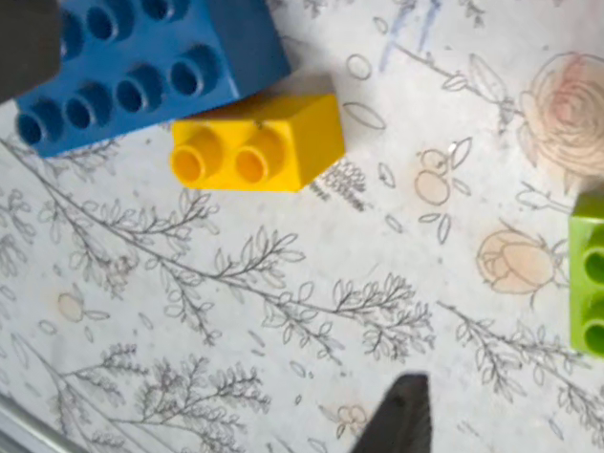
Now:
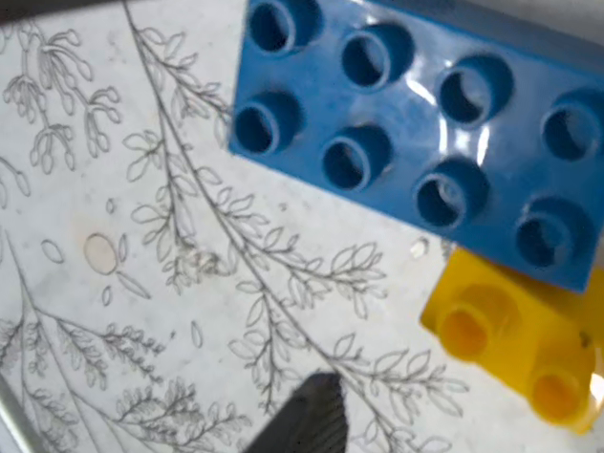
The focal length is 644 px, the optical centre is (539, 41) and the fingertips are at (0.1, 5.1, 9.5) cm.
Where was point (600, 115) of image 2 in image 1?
out of view
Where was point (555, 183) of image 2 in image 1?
[184, 40]
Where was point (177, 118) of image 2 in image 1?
[55, 181]
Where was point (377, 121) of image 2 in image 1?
[88, 79]
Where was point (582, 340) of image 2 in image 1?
[258, 125]
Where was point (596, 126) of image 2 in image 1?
out of view
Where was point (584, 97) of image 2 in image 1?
out of view
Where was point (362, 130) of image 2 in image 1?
[84, 89]
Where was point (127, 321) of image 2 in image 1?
[108, 343]
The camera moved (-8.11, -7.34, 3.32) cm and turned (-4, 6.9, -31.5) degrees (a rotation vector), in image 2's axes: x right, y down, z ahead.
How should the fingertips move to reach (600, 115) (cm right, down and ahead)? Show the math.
In image 1: out of view, so can't triangulate
Depth by eye ≈ 9.0 cm
Right of the camera = (x - centre x) × depth / focal length = (600 - 539) × 9.0 / 644 = 0.9 cm
Down from the camera = (y - centre y) × depth / focal length = (115 - 41) × 9.0 / 644 = 1.0 cm
Offset = (right, down, depth) - fingertips = (0.9, 1.0, 9.0) - (0.1, 5.1, 9.5) = (0.8, -4.1, -0.5) cm
Between the fingers? no
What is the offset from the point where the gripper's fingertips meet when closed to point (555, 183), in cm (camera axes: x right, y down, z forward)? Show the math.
In image 1: (184, 40)
Lens distortion: small
With the camera's turn undone = (184, 40) rotated by (4, -6.9, 31.5) degrees = (145, -229)
Parallax in y = -229 - 183 = -412 px
Pixels from centre = -229 - 41 = -270 px
Depth = (focal length × move down - pixels from centre × move ahead) / parallax = (644 × (-7.34) - (-270) × 3.32) / (-412) = (-4726.96 - (-896.4)) / (-412) = -3830.56 / (-412) = 9.3 cm
Right of the camera ≈ 0.2 cm
Down from the camera ≈ 1.9 cm
Offset = (right, down, depth) - fingertips = (0.2, 1.9, 9.3) - (0.1, 5.1, 9.5) = (0.1, -3.2, -0.2) cm
Between the fingers? no
